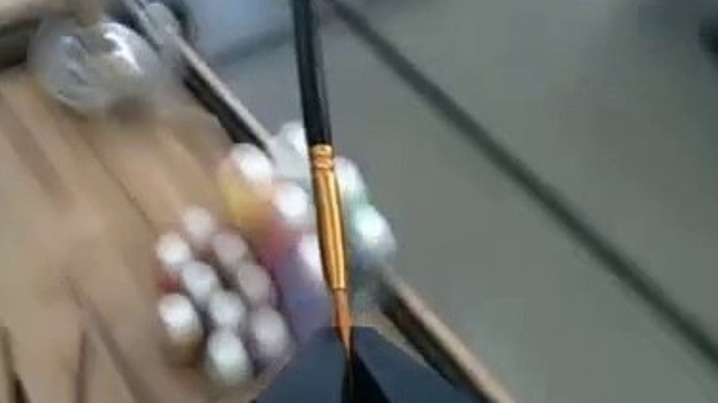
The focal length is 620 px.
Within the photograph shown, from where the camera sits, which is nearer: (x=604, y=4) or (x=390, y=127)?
(x=390, y=127)

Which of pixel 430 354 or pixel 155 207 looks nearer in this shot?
pixel 430 354

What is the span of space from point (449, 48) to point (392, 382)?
7.659ft

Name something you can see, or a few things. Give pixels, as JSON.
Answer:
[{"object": "paintbrush", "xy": [306, 106]}]

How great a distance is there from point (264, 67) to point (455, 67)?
0.67 m

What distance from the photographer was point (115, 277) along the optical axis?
59.4cm

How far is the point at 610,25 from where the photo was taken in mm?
2580

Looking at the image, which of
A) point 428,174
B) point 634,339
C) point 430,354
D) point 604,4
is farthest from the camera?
point 604,4

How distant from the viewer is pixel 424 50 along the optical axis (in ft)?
7.52

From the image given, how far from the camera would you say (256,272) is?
1.673 feet

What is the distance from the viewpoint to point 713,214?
2.07 meters

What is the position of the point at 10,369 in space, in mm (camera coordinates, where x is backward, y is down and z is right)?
(-515, 148, -309)

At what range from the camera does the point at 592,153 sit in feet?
6.98

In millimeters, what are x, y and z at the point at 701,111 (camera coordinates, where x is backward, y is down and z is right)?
(-2353, -311, 1204)

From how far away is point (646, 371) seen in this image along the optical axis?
1.67 meters

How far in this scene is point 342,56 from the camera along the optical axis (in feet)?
7.20

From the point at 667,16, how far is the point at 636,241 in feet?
3.98

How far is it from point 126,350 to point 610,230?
169.5 centimetres
